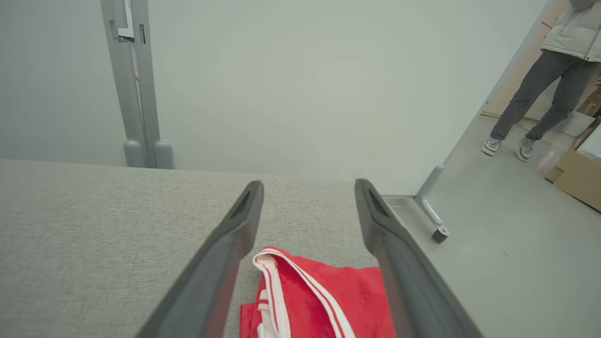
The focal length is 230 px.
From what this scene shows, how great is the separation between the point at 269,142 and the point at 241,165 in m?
0.11

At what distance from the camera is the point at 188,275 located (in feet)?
0.21

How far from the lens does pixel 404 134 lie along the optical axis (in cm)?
76.8

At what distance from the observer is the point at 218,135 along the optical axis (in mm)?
620

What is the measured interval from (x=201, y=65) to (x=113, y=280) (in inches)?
18.21

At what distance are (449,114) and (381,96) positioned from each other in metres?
0.28

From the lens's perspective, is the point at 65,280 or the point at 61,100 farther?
the point at 61,100

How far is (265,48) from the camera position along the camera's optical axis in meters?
0.52

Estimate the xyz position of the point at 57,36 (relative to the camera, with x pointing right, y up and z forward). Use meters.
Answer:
(-0.465, 0.251, 0.414)

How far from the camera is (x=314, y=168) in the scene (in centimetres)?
75.5

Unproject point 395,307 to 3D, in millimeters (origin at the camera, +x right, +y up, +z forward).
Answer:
(27, -39, 65)

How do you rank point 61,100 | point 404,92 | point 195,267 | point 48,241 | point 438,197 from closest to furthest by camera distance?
point 195,267, point 48,241, point 61,100, point 404,92, point 438,197

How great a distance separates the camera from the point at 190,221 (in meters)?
0.26

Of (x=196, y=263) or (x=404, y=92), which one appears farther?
(x=404, y=92)

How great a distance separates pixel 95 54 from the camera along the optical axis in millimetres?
449

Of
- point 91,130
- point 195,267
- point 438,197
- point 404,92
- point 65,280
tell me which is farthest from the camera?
point 438,197

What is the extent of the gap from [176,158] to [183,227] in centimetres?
44.7

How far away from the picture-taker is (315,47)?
54.6 centimetres

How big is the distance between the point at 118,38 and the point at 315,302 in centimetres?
58.6

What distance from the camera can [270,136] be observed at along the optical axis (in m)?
0.66

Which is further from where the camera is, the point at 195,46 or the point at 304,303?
the point at 195,46

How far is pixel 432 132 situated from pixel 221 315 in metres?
0.89

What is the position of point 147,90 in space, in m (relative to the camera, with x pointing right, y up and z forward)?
(-0.346, 0.175, 0.518)
